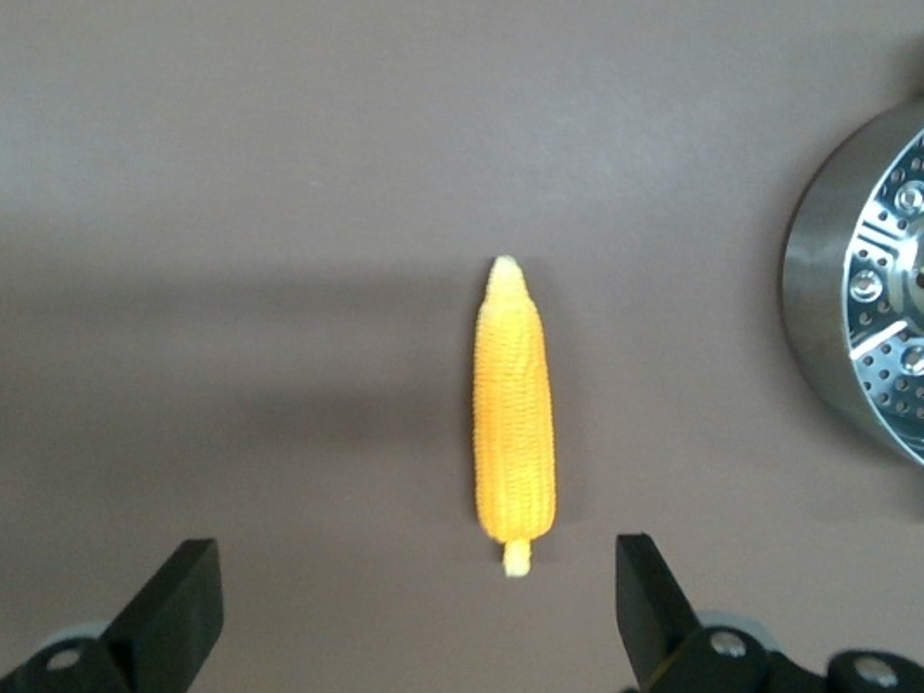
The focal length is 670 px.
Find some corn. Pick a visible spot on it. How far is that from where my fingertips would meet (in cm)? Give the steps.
Where the fingertips would meet: at (419, 546), depth ≈ 16.4 cm
Corn: at (513, 402), depth ≈ 41.3 cm
Ahead = object depth − fingertip depth = 41.3 − 16.4 = 24.9 cm
Right of the fingertips ≈ 4.1 cm
Down from the fingertips ≈ 0.2 cm
Straight-line distance = √(ahead² + right² + down²) = √(24.9² + 4.1² + 0.2²) = 25.2 cm
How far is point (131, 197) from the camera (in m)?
0.437
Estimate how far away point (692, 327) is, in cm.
43.6
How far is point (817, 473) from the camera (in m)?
0.447
